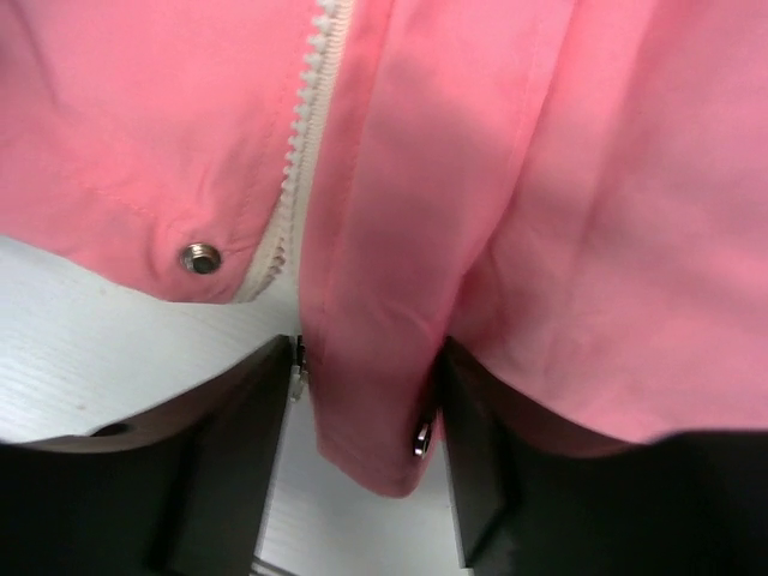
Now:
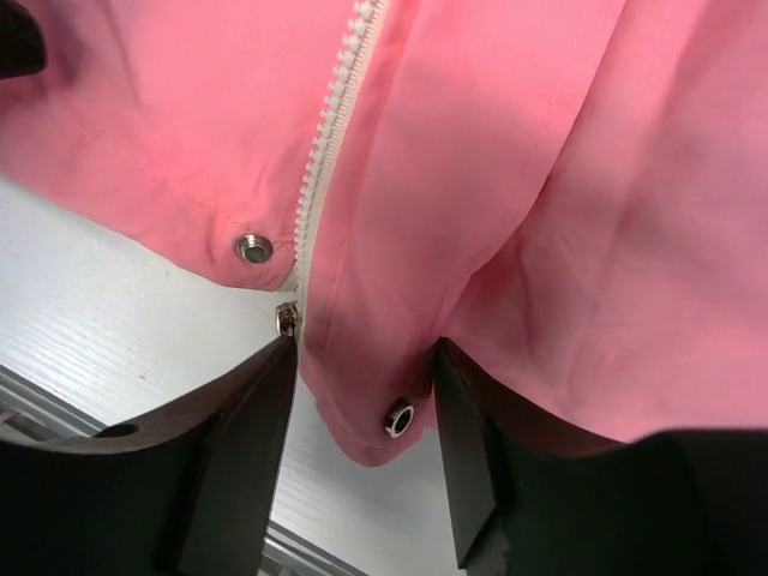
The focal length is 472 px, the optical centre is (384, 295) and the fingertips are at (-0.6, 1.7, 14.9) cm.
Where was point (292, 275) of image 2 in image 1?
[244, 285]
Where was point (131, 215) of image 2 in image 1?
[56, 229]
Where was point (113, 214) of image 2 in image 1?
[35, 228]
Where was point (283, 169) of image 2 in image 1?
[228, 172]
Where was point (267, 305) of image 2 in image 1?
[218, 319]
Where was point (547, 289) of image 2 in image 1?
[521, 280]
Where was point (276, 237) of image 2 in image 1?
[224, 245]
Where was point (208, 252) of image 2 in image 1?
[149, 265]
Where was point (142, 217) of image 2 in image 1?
[69, 231]
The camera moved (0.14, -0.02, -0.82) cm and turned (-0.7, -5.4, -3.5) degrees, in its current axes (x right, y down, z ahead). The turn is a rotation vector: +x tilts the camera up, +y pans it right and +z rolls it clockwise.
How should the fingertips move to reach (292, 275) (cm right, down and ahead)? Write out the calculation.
Same point in image 1: (244, 285)
Lens distortion: small
With the camera's turn undone = (244, 285) rotated by (0.7, 5.4, 3.5) degrees = (292, 273)
Parallax in y = 273 - 275 = -2 px, too small to triangulate
Estimated depth: about 15.0 cm
Right of the camera = (x - centre x) * depth / focal length = (292 - 384) * 15.0 / 472 = -2.9 cm
Down from the camera = (y - centre y) * depth / focal length = (275 - 295) * 15.0 / 472 = -0.6 cm
From the fingertips = (right, down, depth) - fingertips = (-2.9, -0.6, 15.0) - (-0.6, 1.7, 14.9) = (-2.3, -2.3, 0.1) cm
If I closed now, would that point be between the fingertips? no
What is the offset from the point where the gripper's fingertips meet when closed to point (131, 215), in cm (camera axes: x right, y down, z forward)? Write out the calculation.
Same point in image 1: (56, 229)
Lens distortion: small, but the parallax is too slight for a reliable depth
Estimated depth: about 13.7 cm
Right of the camera = (x - centre x) * depth / focal length = (131 - 384) * 13.7 / 472 = -7.3 cm
Down from the camera = (y - centre y) * depth / focal length = (215 - 295) * 13.7 / 472 = -2.3 cm
From the fingertips = (right, down, depth) - fingertips = (-7.3, -2.3, 13.7) - (-0.6, 1.7, 14.9) = (-6.7, -4.0, -1.2) cm
If I closed now, would that point be between the fingertips? no
